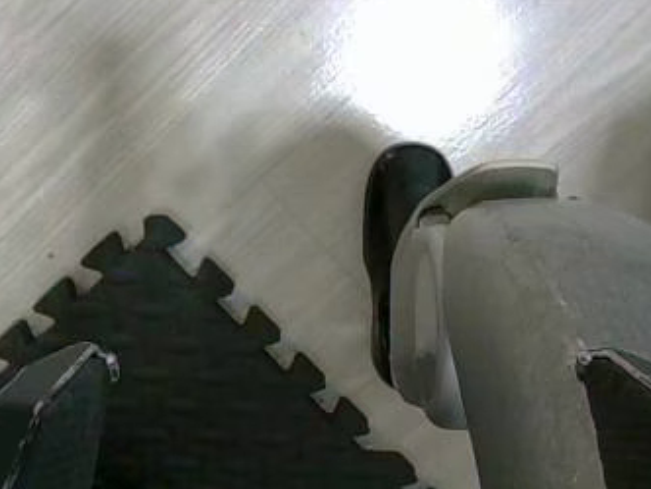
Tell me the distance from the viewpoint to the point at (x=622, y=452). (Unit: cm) Approximately 9.9 centimeters
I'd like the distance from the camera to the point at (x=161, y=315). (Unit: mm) Approximately 634 millimeters
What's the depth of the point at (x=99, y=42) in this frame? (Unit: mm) Approximately 594 millimeters
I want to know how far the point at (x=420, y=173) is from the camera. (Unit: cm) Approximately 58.0 centimeters
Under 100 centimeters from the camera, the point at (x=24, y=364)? Yes
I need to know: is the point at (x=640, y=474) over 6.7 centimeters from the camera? Yes
